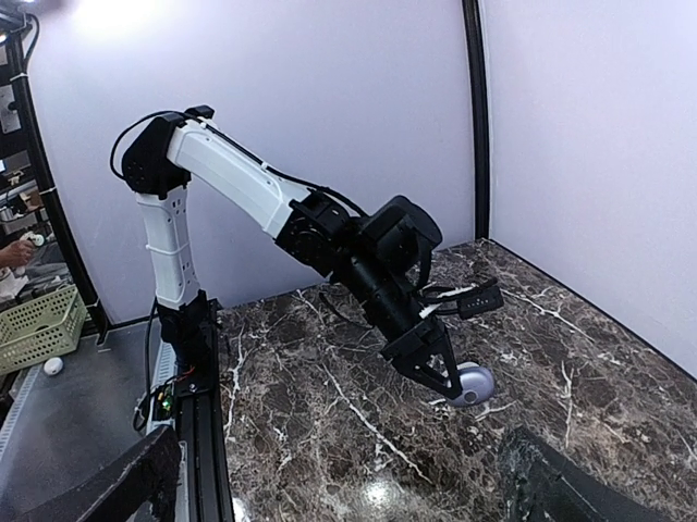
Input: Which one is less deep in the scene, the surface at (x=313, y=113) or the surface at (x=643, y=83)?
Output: surface at (x=643, y=83)
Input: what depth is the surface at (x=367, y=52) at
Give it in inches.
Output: 28.6
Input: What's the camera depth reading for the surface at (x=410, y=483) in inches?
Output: 15.5
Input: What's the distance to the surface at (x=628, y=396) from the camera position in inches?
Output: 16.5
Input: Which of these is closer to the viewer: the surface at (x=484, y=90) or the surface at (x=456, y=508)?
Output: surface at (x=456, y=508)
